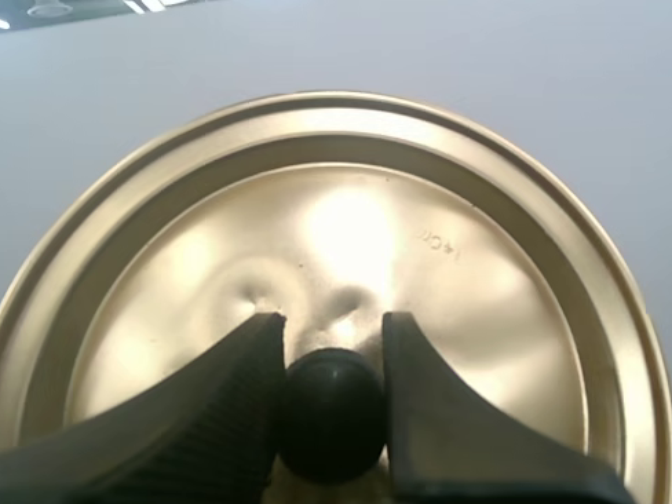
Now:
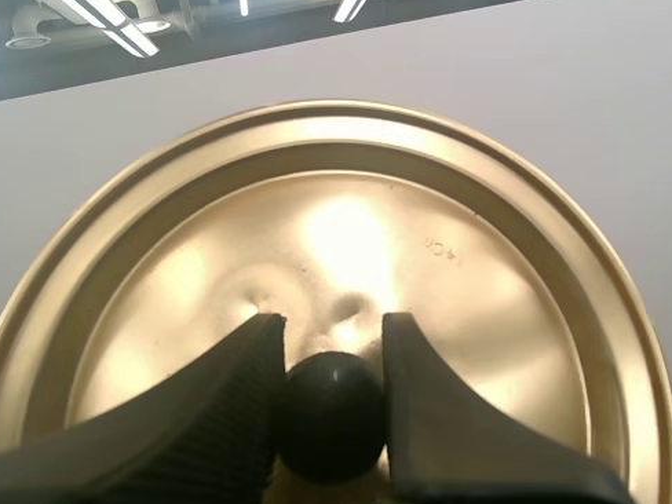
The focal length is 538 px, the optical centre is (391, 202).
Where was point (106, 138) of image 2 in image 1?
[125, 76]
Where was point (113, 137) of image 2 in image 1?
[132, 75]
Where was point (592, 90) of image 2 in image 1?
[653, 47]
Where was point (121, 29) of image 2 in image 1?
out of view
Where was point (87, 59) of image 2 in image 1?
hidden
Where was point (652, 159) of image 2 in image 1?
out of view
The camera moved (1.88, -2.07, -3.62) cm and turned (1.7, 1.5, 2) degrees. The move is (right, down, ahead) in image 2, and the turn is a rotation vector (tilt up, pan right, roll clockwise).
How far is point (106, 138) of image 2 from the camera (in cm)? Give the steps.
Same point in image 1: (125, 76)
Lens distortion: small
With the camera's turn undone = (125, 76) rotated by (-1.7, -1.5, -2) degrees = (105, 101)
Disparity in y = 101 - 138 = -37 px
Pixels from centre = 101 - 202 = -101 px
Depth = (focal length * move down - pixels from centre * move ahead) / disparity = (538 * (-2.07) - (-101) * (-3.62)) / (-37) = (-1113.66 - 365.62) / (-37) = -1479.28 / (-37) = 40.0 cm
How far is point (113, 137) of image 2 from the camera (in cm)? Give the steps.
Same point in image 1: (132, 75)
Lens distortion: small
With the camera's turn undone = (132, 75) rotated by (-1.7, -1.5, -2) degrees = (112, 100)
Disparity in y = 100 - 137 = -37 px
Pixels from centre = 100 - 202 = -102 px
Depth = (focal length * move down - pixels from centre * move ahead) / disparity = (538 * (-2.07) - (-102) * (-3.62)) / (-37) = (-1113.66 - 369.24) / (-37) = -1482.9 / (-37) = 40.1 cm
